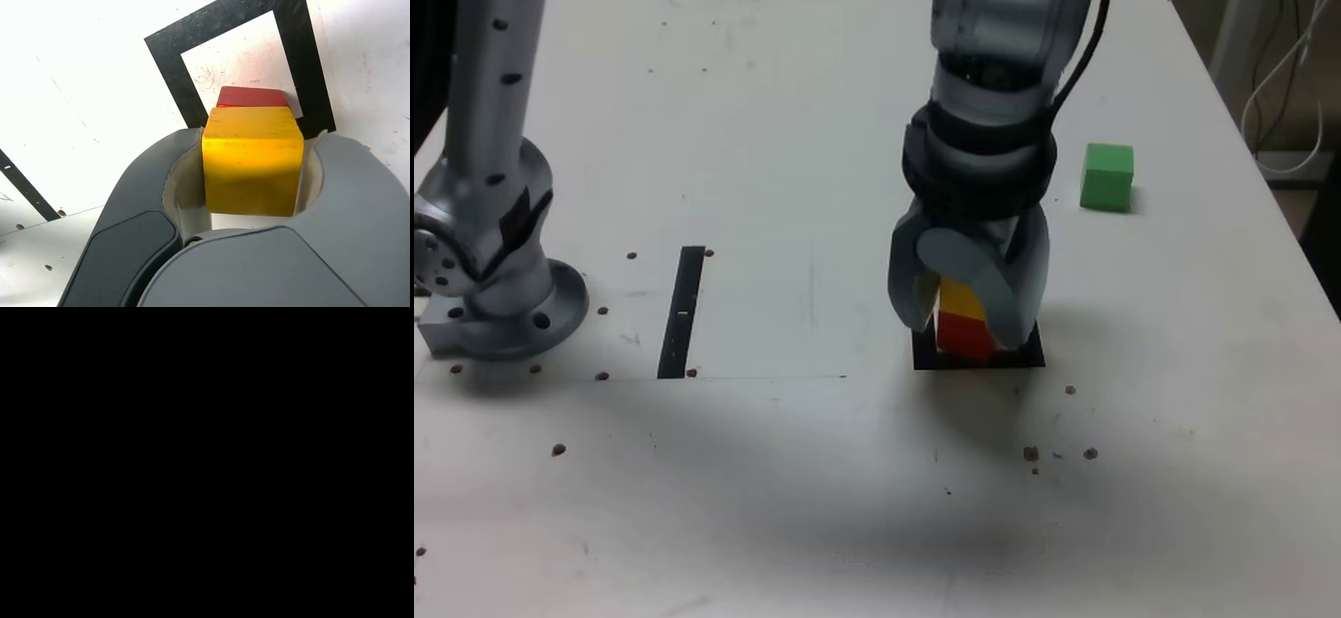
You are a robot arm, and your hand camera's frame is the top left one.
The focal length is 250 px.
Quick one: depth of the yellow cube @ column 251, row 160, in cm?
~9.8 centimeters

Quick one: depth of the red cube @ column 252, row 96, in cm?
~15.1 centimeters

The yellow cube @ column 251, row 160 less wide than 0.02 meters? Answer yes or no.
No

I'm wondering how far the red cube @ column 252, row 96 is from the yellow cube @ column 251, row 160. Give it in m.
~0.066 meters

